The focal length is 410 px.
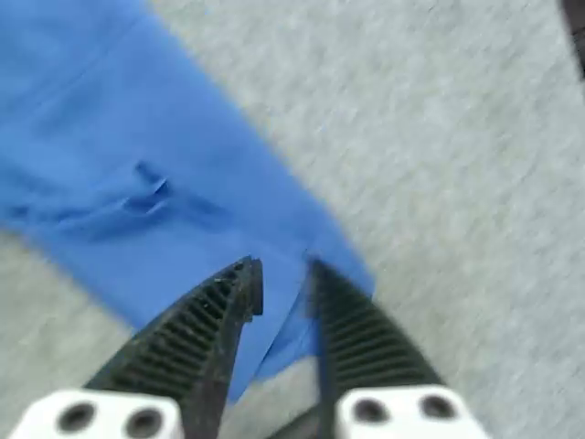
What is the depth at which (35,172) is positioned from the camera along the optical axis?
200 mm

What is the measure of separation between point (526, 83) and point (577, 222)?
113mm

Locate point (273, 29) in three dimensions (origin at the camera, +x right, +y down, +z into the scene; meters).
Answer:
(-0.007, -0.098, 0.221)

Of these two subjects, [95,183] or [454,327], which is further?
[454,327]

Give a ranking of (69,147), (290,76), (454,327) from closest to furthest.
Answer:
(69,147) < (290,76) < (454,327)

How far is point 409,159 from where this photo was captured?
25.7 cm

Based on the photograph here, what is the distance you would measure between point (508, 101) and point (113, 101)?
9.39 inches

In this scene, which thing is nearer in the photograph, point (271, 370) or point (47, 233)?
point (47, 233)

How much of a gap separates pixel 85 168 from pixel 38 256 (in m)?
0.049

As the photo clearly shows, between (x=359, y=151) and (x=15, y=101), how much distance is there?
0.178 m

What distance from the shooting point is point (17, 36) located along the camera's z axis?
0.620ft

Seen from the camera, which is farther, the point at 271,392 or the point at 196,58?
the point at 271,392

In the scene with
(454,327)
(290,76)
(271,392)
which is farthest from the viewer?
(454,327)

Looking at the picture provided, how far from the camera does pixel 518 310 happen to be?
303 millimetres

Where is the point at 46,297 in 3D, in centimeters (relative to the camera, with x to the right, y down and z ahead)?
(-12.2, 4.2, 21.1)

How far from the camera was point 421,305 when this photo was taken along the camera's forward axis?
278 mm

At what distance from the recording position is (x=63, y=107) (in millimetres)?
199

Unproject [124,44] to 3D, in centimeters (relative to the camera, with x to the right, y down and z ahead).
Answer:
(-7.9, -8.2, 20.2)

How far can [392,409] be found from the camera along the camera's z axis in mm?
74

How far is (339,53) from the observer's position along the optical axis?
23.3 centimetres

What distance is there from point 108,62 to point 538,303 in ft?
1.060

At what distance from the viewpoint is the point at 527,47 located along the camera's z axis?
10.55 inches

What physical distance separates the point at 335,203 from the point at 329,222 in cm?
1.2
